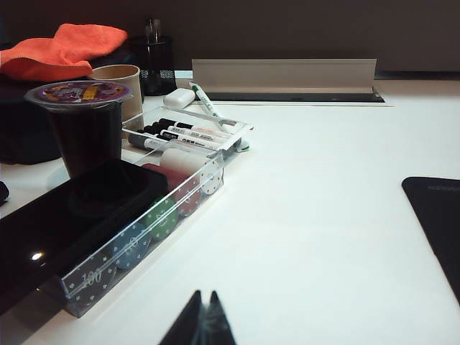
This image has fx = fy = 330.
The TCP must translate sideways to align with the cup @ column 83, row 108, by 125 mm left.
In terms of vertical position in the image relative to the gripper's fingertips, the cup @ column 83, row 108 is further up.
